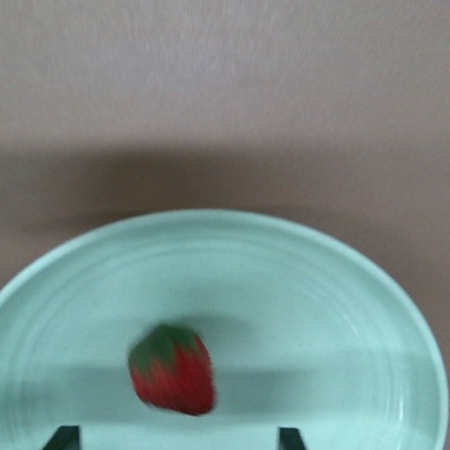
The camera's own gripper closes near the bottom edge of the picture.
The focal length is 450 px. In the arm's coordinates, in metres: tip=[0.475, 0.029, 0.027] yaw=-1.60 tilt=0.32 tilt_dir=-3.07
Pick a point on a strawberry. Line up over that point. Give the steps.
Strawberry: at (171, 370)
Going straight down, the gripper lands at: (180, 386)
Error right in the image ≈ -0.001 m
Error up in the image ≈ 0.029 m
Image right, in the arm's axes = (cos(yaw), sin(yaw)) = (cos(-1.60), sin(-1.60)) = (-0.029, -1.000)
Image up, in the arm's axes = (-sin(yaw), cos(yaw)) = (1.000, -0.029)
Move = error right × image right + error up × image up = -0.001 × (-0.029, -1.000) + 0.029 × (1.000, -0.029) = (0.029, 0.000) m
Goal = tip + move = (0.475, 0.029) + (0.029, 0.000) = (0.504, 0.029) m
Distance to move = √(0.029² + 0.000²) = 0.029 m
Lined up before moving (within 0.02 m)? 0.029 ≥ 0.02, so no
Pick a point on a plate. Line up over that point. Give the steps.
Plate: at (322, 347)
Going straight down, the gripper lands at: (180, 386)
Error right in the image ≈ 0.060 m
Error up in the image ≈ 0.019 m
Image right, in the arm's axes = (cos(yaw), sin(yaw)) = (cos(-1.60), sin(-1.60)) = (-0.029, -1.000)
Image up, in the arm's axes = (-sin(yaw), cos(yaw)) = (1.000, -0.029)
Move = error right × image right + error up × image up = 0.060 × (-0.029, -1.000) + 0.019 × (1.000, -0.029) = (0.017, -0.061) m
Goal = tip + move = (0.475, 0.029) + (0.017, -0.061) = (0.492, -0.032) m
Distance to move = √(0.017² + (-0.061)²) = 0.063 m
Lined up before moving (within 0.02 m)? 0.063 ≥ 0.02, so no
